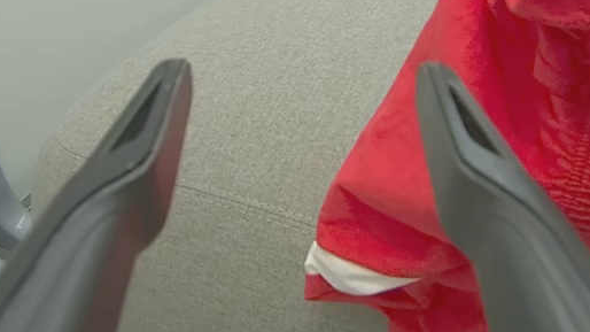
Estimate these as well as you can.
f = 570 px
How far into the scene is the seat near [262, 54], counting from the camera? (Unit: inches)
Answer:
18.7 in
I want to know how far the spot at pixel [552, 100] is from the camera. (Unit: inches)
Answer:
7.3 in
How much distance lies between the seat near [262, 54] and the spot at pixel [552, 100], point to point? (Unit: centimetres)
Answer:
32.0 cm
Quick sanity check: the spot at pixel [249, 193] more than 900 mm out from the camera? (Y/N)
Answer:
N
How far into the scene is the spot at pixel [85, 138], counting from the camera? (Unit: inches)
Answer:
17.5 in
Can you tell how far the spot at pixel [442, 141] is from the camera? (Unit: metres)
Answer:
0.088 m
